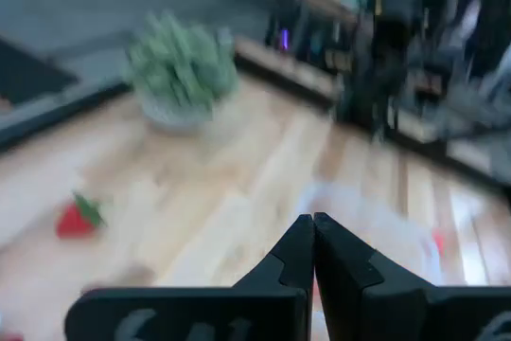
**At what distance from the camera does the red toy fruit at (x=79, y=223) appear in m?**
0.283 metres

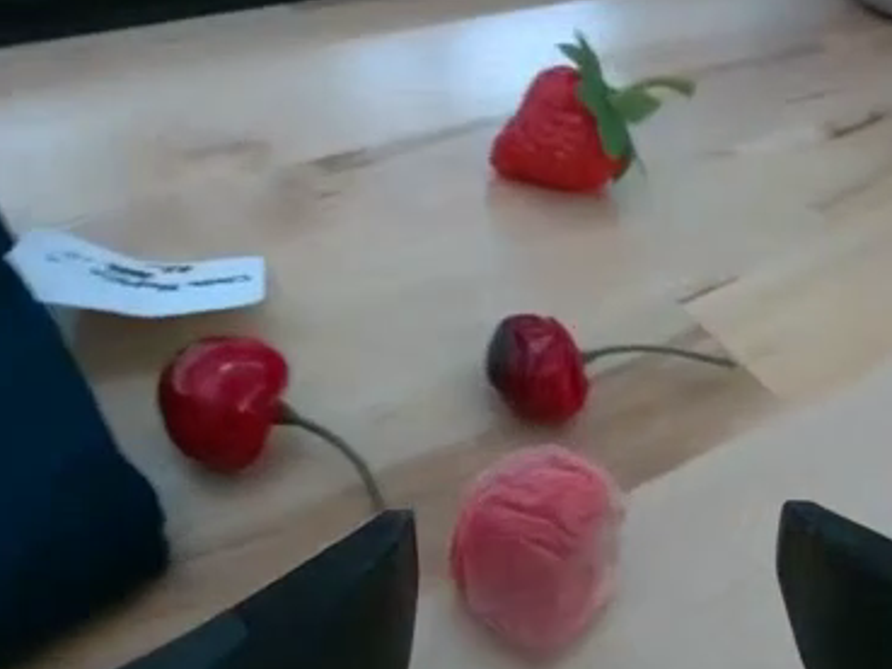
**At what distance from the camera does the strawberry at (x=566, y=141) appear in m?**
0.200 metres

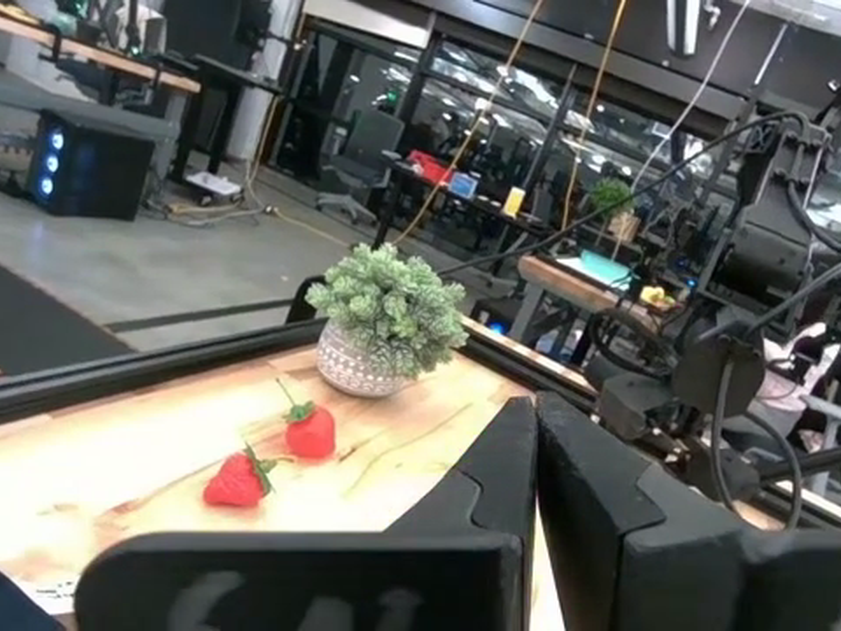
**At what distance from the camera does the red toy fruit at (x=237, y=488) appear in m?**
0.343 metres

